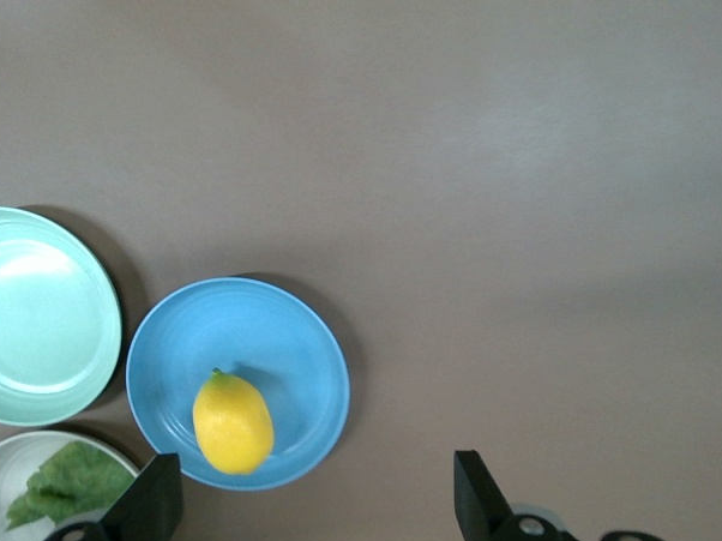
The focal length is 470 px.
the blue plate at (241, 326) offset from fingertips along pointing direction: 254 mm
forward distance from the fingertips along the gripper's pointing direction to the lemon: 206 mm
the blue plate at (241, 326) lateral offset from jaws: left 83 mm
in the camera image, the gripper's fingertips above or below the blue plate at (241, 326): below
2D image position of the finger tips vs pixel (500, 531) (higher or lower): higher
